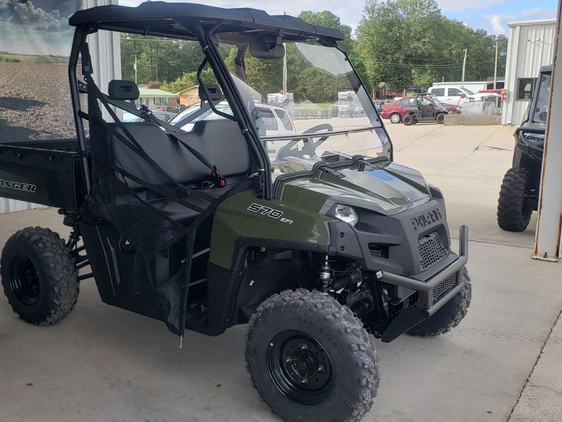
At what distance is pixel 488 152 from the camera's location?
14.9 m

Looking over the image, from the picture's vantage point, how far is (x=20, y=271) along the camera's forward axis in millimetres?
4162

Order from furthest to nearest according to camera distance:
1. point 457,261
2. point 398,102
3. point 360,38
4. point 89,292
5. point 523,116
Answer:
point 360,38, point 398,102, point 523,116, point 89,292, point 457,261

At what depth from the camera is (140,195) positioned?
144 inches

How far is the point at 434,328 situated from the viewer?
3934 mm

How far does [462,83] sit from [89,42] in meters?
41.6

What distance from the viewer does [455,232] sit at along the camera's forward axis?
7.02m

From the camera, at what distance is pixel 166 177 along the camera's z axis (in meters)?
3.24

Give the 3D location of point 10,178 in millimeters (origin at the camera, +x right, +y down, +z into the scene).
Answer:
(-1947, -234, 4086)

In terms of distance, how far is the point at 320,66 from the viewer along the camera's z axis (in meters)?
3.65

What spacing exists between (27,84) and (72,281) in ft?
15.8

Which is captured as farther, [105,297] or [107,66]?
[107,66]

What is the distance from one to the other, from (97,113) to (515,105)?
20359 millimetres

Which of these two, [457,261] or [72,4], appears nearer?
[457,261]

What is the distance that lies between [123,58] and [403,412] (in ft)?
20.4

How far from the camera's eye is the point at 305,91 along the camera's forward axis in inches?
139

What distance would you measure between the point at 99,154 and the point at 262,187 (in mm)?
1117

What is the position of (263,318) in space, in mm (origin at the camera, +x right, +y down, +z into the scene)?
(-89, 537, 2889)

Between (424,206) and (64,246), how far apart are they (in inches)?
96.5

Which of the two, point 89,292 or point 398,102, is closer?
point 89,292

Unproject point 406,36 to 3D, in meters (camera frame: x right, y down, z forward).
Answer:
(13.76, -19.14, 64.14)

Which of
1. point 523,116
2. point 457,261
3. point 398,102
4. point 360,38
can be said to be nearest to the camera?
point 457,261

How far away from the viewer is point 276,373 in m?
2.92
